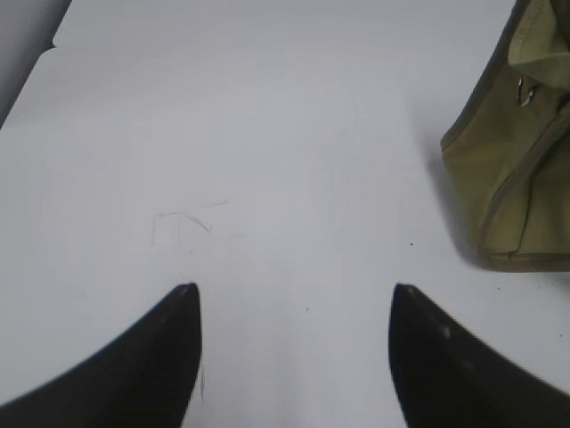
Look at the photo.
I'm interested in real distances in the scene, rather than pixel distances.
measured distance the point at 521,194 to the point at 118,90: 17 inches
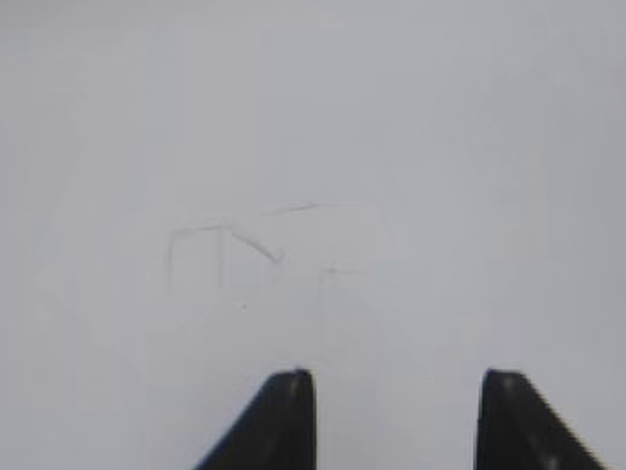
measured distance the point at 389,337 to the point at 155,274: 4 inches
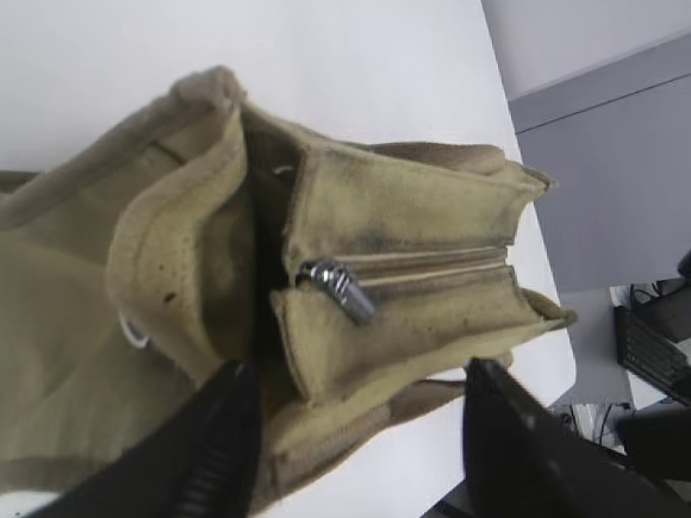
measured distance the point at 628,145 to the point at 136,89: 33 inches
